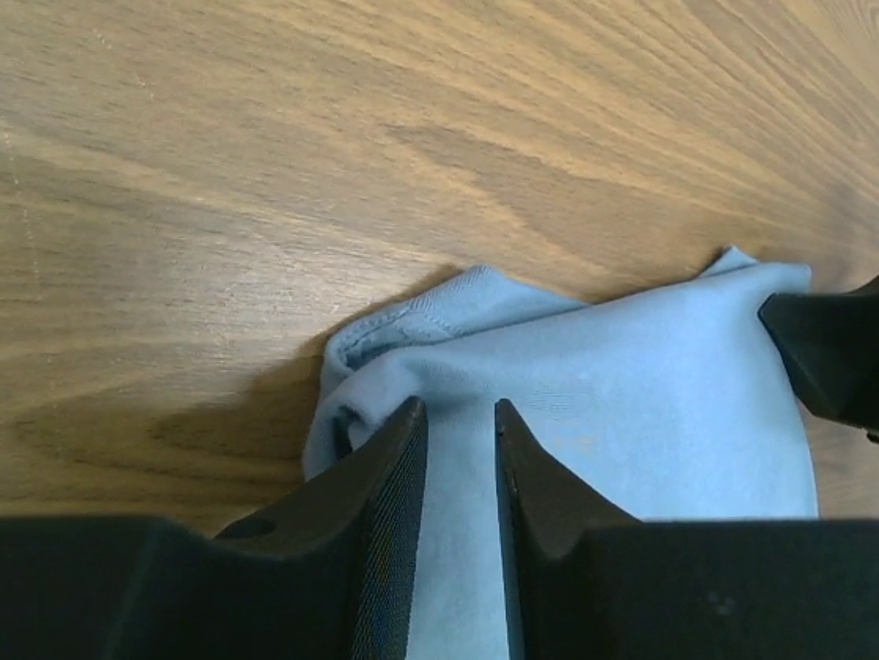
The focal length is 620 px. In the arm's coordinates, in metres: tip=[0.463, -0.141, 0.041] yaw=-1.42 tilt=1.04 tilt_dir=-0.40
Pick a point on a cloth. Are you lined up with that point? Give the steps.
Cloth: pixel (656, 391)
Where the gripper would land if lowered vertically: (441, 409)
Gap right in the image ≈ 0.089 m
Gap up in the image ≈ -0.003 m
Image right, in the arm's axes = (cos(yaw), sin(yaw)) = (cos(-1.42), sin(-1.42)) = (0.150, -0.989)
Image up, in the arm's axes = (-sin(yaw), cos(yaw)) = (0.989, 0.150)
Move = gap right × image right + gap up × image up = 0.089 × (0.150, -0.989) + (-0.003) × (0.989, 0.150) = (0.010, -0.088) m
Goal = tip + move = (0.463, -0.141) + (0.010, -0.088) = (0.473, -0.229) m
Length of the move = √(0.010² + (-0.088)²) = 0.089 m
Lined up (within 0.02 m)? 0.089 ≥ 0.02, so no
